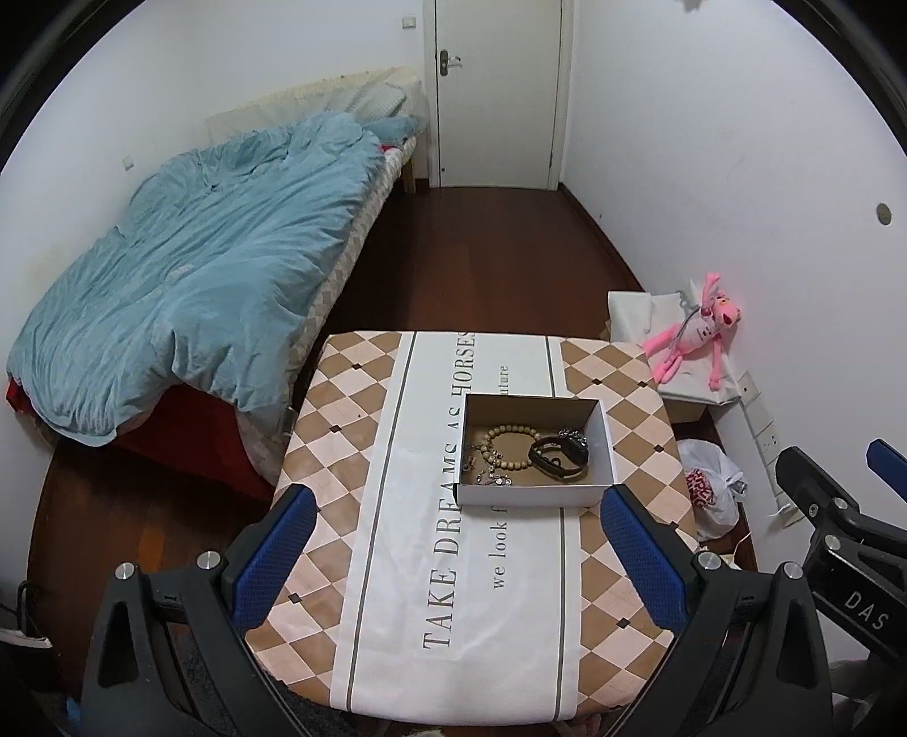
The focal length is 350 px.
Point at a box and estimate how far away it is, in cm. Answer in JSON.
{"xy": [533, 490], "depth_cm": 34.9}
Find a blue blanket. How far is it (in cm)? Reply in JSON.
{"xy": [199, 290], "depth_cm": 42.7}
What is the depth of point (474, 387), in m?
0.52
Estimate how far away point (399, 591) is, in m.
0.34
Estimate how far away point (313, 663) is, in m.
0.27
